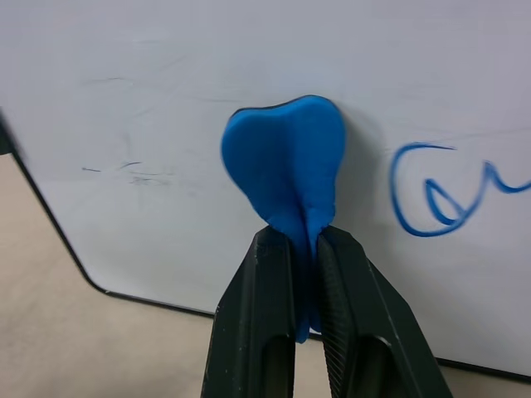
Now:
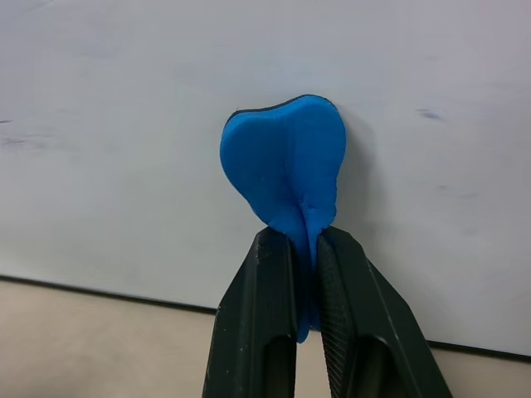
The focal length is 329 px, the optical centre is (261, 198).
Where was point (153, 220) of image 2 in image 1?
hidden
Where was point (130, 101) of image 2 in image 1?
hidden
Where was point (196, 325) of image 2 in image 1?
hidden
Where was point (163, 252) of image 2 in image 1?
hidden
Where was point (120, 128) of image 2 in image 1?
hidden
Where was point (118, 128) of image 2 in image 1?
hidden
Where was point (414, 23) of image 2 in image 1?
out of view
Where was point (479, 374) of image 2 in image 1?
out of view
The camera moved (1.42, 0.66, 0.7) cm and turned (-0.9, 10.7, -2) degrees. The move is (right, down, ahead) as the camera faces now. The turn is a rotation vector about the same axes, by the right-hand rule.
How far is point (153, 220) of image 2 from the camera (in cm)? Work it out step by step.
In image 1: hidden, so can't triangulate
Estimated depth ≈ 12.0 cm
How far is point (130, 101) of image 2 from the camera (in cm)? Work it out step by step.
In image 1: hidden, so can't triangulate
Estimated depth ≈ 9.6 cm
